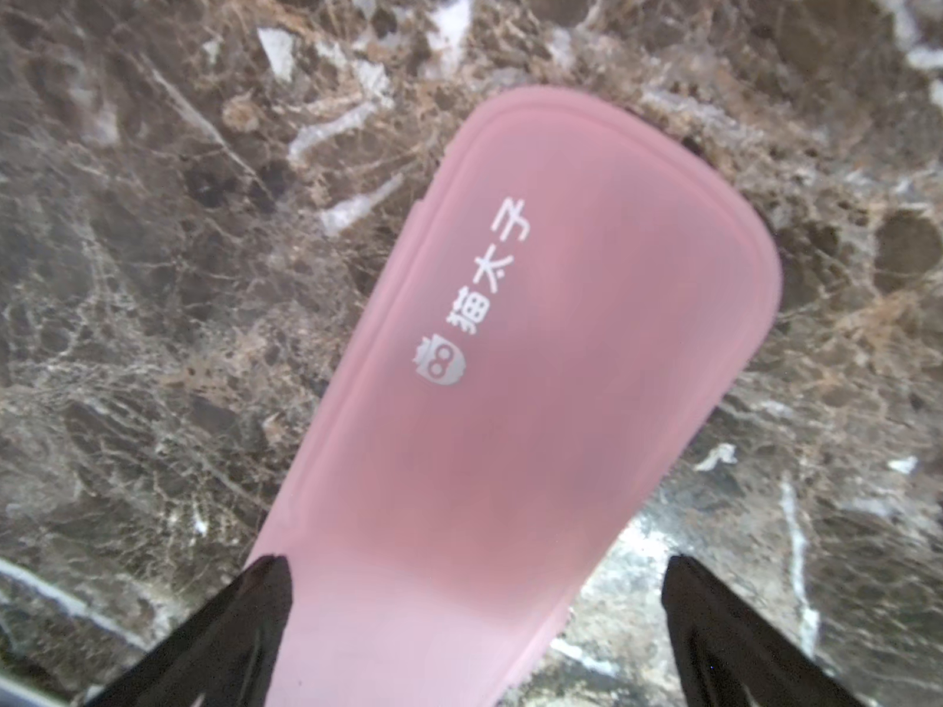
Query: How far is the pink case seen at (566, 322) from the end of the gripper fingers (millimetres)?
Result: 61mm.
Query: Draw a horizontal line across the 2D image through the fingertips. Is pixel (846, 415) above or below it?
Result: Above.
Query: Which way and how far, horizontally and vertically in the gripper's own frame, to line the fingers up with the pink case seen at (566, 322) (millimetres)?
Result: Right: 18mm, then up: 57mm.
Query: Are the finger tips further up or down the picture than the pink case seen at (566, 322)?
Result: Down.
